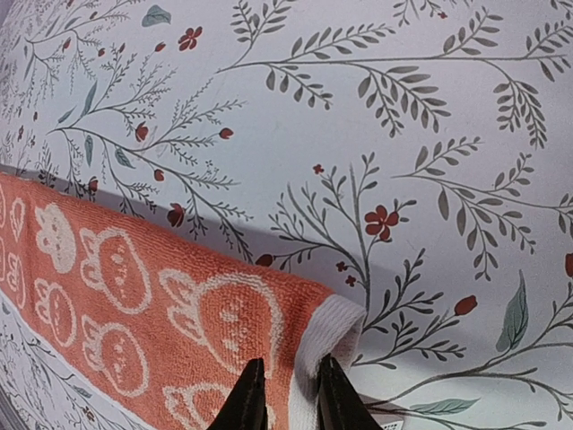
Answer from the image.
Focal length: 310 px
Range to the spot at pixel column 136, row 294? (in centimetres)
14.3 cm

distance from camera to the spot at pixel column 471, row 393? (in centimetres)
9.6 cm

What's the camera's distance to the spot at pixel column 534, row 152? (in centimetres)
9.2 cm

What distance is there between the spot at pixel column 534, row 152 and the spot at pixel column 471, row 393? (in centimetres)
10.2 cm

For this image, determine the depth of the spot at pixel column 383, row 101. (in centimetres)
11.4 cm

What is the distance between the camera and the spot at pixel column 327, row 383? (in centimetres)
7.6 cm

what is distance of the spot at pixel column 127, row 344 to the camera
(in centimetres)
14.8 cm

